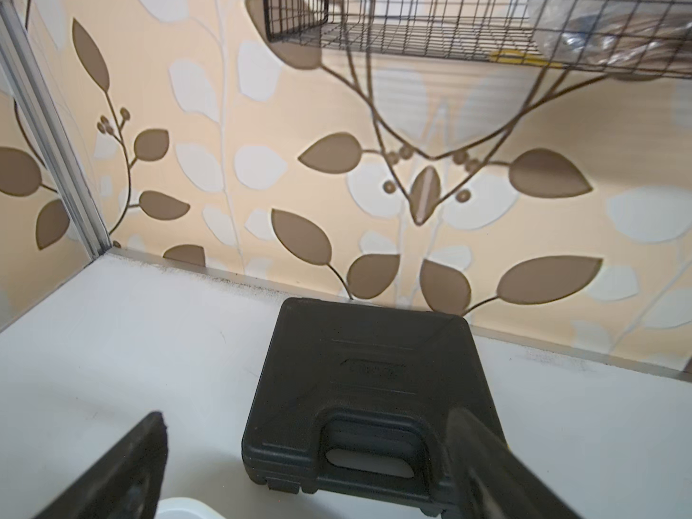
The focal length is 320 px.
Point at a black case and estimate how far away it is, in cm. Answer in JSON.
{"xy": [367, 371], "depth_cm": 32.7}
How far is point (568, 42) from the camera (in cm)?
16.3
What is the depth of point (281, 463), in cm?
27.2
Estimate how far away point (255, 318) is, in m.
0.49
